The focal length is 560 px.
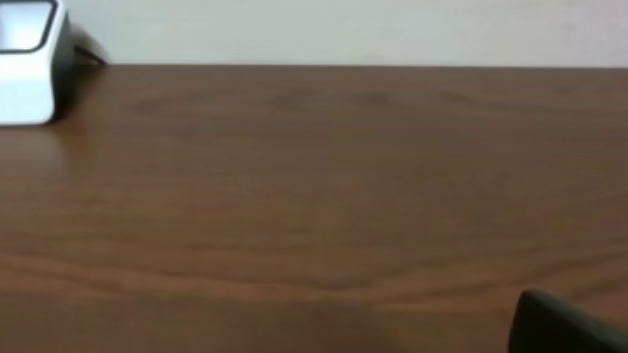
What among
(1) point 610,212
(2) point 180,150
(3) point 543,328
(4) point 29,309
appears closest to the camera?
(3) point 543,328

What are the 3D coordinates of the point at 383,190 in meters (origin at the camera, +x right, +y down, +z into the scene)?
(0.048, 0.010, 0.420)

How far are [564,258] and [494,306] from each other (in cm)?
6.9

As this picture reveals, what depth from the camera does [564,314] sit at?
0.090 m

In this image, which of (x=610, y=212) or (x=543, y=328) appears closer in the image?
(x=543, y=328)

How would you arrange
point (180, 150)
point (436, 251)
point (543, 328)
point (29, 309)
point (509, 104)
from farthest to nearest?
point (509, 104) → point (180, 150) → point (436, 251) → point (29, 309) → point (543, 328)

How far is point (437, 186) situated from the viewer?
1.408 ft

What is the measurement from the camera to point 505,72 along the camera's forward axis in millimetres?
607

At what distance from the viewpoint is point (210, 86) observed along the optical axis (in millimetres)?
551

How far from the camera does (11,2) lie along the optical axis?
488 millimetres

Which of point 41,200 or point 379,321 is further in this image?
point 41,200

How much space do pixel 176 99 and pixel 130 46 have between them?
0.114 metres

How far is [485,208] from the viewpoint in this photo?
40.9cm

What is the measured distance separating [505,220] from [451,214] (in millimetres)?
35

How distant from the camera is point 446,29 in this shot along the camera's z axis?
598mm

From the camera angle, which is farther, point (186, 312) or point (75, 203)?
point (75, 203)

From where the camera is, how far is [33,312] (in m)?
0.296

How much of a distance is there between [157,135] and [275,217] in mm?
149

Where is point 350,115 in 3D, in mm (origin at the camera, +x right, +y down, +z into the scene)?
(31, -56, 515)

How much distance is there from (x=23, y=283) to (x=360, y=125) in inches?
12.05

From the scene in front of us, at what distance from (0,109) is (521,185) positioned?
0.430 meters

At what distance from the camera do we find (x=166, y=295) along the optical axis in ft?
1.036

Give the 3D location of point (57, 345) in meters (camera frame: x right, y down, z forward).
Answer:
(-0.136, 0.091, 0.280)
